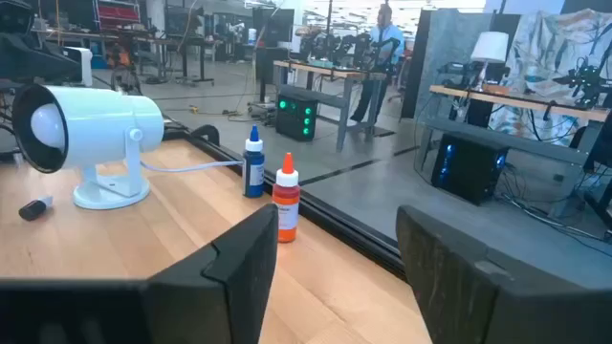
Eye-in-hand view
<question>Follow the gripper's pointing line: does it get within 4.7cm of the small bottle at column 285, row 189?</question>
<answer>No.</answer>
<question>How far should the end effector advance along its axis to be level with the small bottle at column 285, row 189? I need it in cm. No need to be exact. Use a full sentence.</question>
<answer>The approach depth from the fingertips to the small bottle at column 285, row 189 is about 27cm.</answer>
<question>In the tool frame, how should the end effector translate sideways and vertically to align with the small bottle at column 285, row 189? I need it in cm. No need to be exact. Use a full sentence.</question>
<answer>To center the small bottle at column 285, row 189 on the tool axis, the gripper moves 4cm to the left and 11cm down.</answer>
